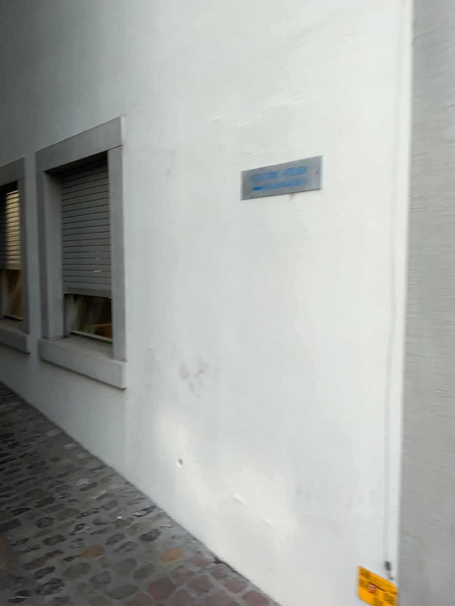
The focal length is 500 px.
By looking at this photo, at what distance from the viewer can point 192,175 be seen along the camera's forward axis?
87.0 inches

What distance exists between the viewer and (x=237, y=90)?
196cm

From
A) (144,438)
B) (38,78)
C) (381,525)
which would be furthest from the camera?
(38,78)

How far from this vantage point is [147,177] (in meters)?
2.49

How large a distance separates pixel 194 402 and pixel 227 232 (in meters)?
0.79

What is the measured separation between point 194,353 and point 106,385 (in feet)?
2.88

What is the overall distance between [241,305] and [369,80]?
36.2 inches

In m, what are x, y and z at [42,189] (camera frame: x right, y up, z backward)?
(-1.31, 0.79, -3.56)

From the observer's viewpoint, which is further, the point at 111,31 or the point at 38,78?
the point at 38,78

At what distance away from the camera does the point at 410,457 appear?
4.81 ft

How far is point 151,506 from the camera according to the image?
99.8 inches

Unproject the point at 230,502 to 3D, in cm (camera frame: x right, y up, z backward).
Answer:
(1, -85, -213)

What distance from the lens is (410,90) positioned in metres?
1.41

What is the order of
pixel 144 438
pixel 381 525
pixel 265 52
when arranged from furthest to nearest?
pixel 144 438 > pixel 265 52 > pixel 381 525

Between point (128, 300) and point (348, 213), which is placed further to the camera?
point (128, 300)

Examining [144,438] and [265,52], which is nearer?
[265,52]

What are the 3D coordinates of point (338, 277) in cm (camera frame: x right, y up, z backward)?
(36, 8, -164)

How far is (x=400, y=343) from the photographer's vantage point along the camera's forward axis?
147cm

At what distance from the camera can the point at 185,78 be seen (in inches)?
87.0

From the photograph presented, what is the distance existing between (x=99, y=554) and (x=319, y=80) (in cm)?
208

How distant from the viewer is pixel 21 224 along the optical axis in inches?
149

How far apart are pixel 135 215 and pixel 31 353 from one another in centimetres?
181

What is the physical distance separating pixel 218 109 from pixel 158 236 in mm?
675
